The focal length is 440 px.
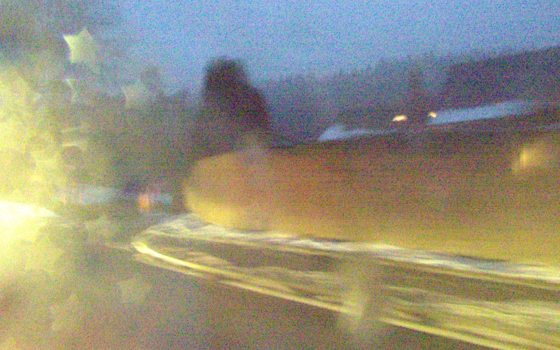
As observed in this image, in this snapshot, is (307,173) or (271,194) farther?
(271,194)

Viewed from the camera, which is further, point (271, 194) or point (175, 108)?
point (175, 108)

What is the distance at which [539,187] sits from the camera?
5.78 metres

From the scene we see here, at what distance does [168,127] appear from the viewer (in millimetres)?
62687

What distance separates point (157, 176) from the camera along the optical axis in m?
65.5

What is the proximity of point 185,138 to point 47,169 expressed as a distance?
33.9m

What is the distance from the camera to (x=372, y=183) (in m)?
7.52

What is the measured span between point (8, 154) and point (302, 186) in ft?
79.0

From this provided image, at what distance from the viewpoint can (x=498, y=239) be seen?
6.16m

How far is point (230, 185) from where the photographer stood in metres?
10.2

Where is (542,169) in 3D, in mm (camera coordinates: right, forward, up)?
(3444, 5760, 68)

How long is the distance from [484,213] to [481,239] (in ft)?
1.21

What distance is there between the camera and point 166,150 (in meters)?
64.1

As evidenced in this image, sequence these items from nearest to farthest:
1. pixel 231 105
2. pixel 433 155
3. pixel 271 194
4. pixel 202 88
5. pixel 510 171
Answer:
1. pixel 510 171
2. pixel 433 155
3. pixel 271 194
4. pixel 231 105
5. pixel 202 88

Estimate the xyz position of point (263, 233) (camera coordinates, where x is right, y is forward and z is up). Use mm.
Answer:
(-332, 8813, -1141)

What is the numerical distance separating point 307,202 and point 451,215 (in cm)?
280

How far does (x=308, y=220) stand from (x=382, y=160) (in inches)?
77.0

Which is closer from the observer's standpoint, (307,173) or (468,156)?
(468,156)

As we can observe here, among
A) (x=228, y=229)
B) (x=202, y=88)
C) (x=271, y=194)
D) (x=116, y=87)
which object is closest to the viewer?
(x=271, y=194)

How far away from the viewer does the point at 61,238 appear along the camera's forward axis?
442 inches

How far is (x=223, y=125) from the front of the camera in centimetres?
1870

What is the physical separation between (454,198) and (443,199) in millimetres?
173

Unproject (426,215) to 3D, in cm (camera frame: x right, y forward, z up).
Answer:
(229, 688, -62)
